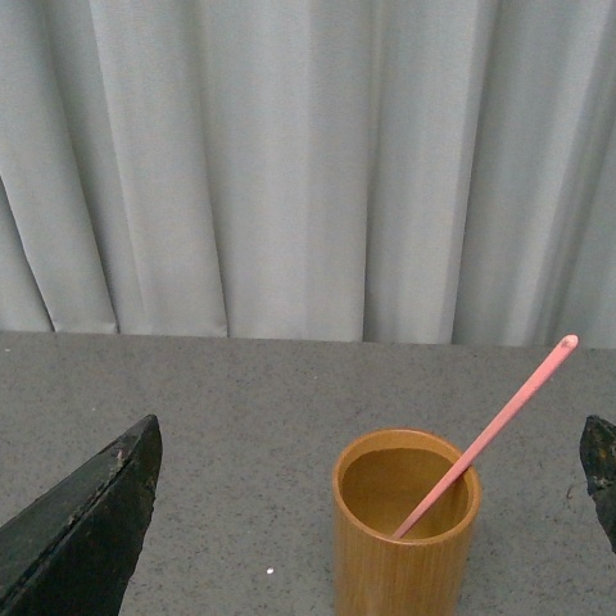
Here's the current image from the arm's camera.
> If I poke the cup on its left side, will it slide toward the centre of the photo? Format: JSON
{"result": "no"}
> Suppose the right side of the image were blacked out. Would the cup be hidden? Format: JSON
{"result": "yes"}
